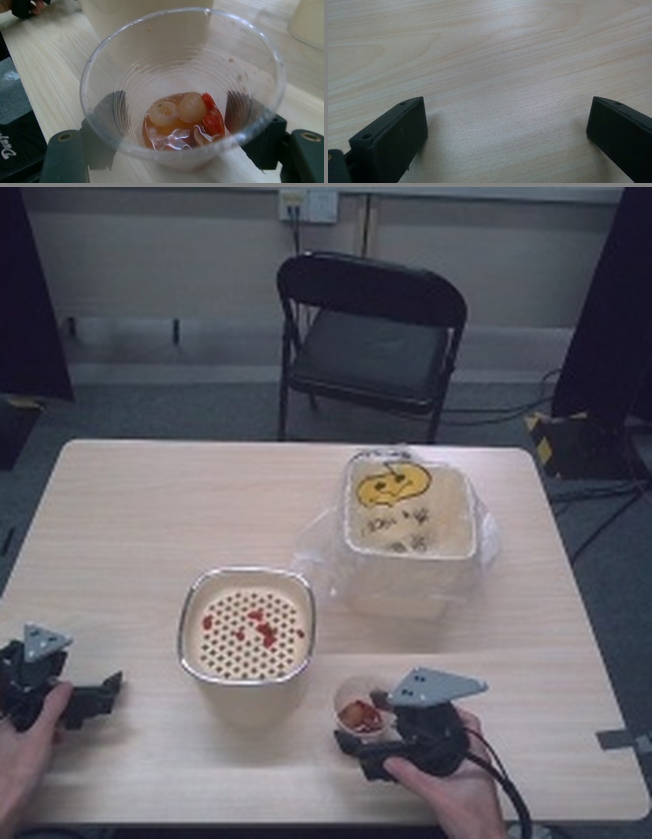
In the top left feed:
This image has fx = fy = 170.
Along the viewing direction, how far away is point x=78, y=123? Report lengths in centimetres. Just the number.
17.6
